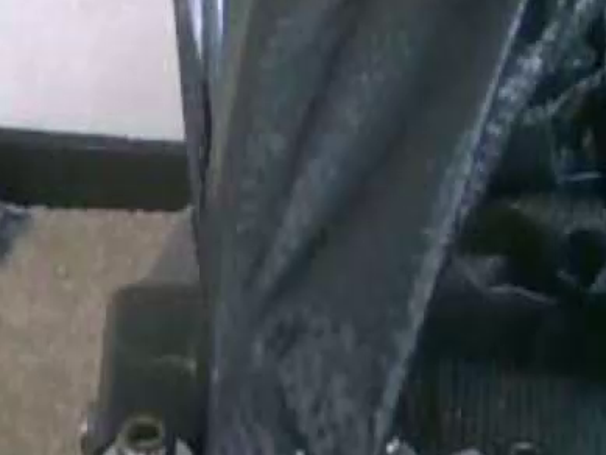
The depth offset of point 56,225 relative to point 22,410 is 73 millimeters.
The z-distance from the camera to point 66,371 is 490 millimeters.
Point 58,175 has a depth from the camera of 529 millimeters.
